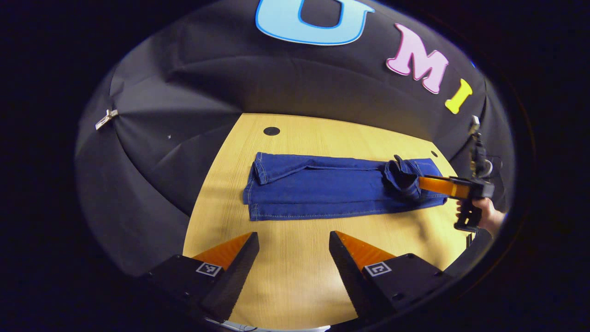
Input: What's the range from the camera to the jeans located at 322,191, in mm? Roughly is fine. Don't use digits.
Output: Three hundred nineteen millimetres.
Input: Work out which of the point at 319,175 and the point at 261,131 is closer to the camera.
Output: The point at 319,175.
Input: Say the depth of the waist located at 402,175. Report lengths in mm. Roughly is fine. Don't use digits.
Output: Three hundred thirty-three millimetres.
